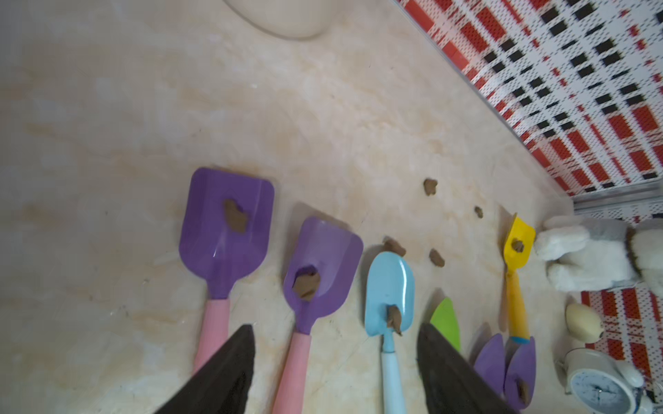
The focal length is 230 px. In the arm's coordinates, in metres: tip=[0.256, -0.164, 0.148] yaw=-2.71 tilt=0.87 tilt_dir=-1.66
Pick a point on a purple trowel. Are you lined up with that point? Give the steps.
Purple trowel: at (222, 253)
Spot straight below the gripper: (257, 300)
Offset right in the picture: about -0.033 m
Offset up in the picture: about 0.038 m
Picture right, in the arm's axes = (cos(yaw), sin(yaw)) = (cos(-2.71), sin(-2.71)) = (-0.908, -0.418)
Picture up, in the arm's axes = (-sin(yaw), cos(yaw)) = (0.418, -0.908)
Move = offset right * picture right + offset up * picture up = -0.033 * (-0.908, -0.418) + 0.038 * (0.418, -0.908) = (0.046, -0.021) m
New position = tip + move = (0.256, -0.164) + (0.046, -0.021) = (0.302, -0.185) m
Length of the move = sqrt(0.046^2 + (-0.021)^2) = 0.051 m
Lined up (within 0.02 m)? 0.051 >= 0.02, so no
